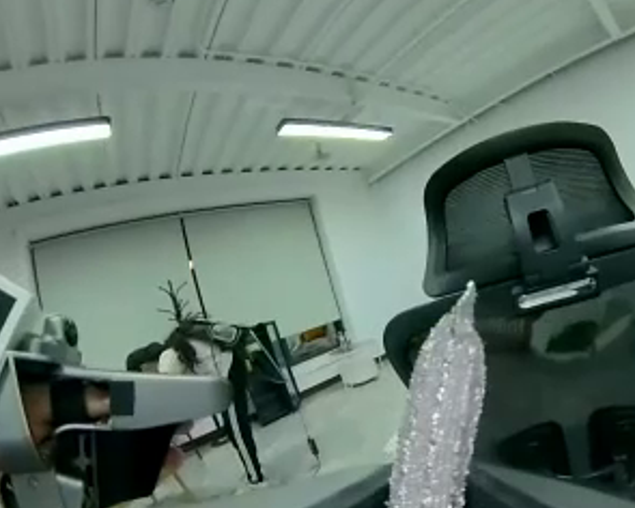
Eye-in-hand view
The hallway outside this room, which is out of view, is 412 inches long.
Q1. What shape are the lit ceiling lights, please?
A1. They are long, narrow rectangles.

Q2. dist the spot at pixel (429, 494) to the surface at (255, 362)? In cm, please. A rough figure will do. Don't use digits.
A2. Three hundred seventy-three centimetres

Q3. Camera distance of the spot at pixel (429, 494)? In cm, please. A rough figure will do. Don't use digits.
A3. Seven centimetres

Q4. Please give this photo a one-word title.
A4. Workspace

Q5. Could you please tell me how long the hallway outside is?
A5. 412 inches

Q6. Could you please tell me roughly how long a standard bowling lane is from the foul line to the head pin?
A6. About 60 feet

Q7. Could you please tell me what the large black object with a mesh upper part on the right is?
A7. It is an office chair.

